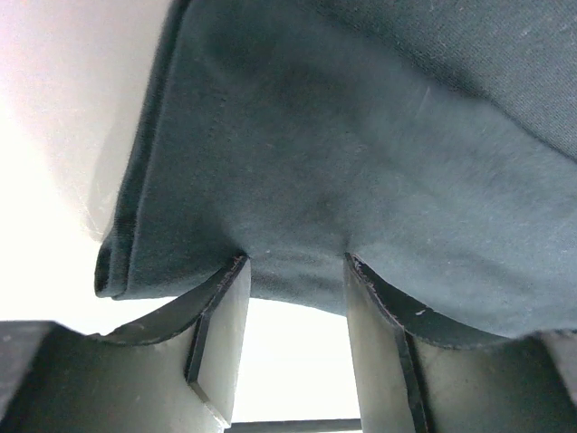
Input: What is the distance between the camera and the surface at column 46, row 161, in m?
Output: 0.102 meters
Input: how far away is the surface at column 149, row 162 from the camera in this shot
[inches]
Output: 4.1 inches
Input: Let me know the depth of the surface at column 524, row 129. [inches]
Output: 4.9 inches
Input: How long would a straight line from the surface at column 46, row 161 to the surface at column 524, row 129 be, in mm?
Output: 156 millimeters
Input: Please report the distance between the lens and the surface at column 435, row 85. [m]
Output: 0.106 meters
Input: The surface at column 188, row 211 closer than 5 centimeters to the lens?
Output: no
